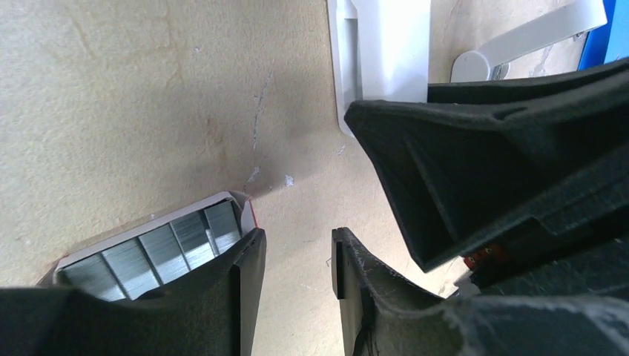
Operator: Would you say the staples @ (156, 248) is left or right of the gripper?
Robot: left
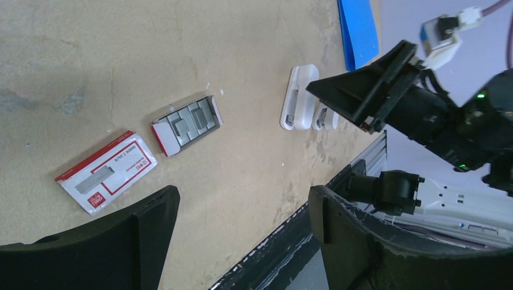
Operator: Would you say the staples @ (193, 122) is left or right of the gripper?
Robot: left
